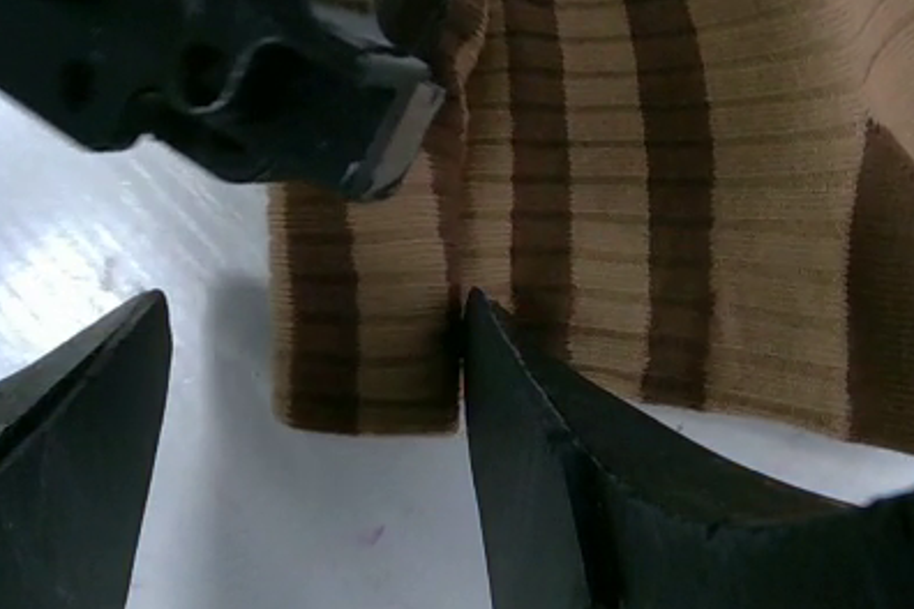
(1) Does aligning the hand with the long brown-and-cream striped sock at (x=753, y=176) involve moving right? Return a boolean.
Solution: True
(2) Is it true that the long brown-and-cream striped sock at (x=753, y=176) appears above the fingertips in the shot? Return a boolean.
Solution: True.
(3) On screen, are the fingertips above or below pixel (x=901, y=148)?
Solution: Below.
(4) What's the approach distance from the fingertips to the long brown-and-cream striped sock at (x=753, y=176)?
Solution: Approx. 2.4 cm.
